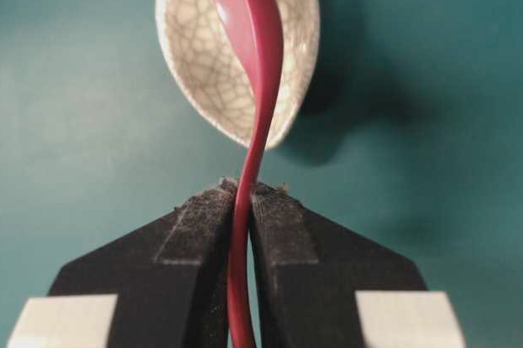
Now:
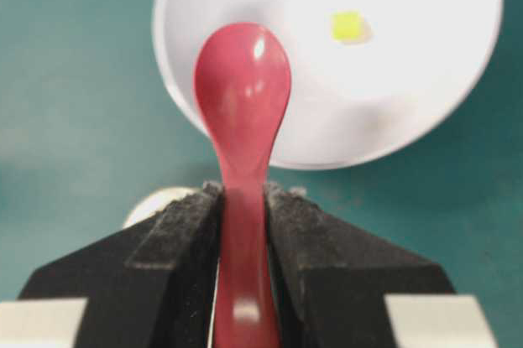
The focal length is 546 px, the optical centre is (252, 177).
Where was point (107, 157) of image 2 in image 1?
out of view
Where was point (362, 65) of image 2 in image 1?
out of view
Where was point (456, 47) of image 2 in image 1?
out of view
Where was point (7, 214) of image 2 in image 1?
[23, 12]
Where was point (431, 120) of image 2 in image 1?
out of view
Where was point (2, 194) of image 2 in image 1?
out of view
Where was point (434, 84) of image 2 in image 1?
out of view
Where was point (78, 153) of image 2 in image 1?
out of view
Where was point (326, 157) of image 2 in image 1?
out of view
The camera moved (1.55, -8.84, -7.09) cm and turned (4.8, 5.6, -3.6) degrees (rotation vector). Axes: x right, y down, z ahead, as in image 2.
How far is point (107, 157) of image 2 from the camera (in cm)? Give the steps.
Same point in image 1: out of view, so can't triangulate
Depth by eye ≈ 32.4 cm
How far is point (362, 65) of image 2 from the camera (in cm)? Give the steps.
Same point in image 1: out of view, so can't triangulate
Depth by eye ≈ 29.4 cm
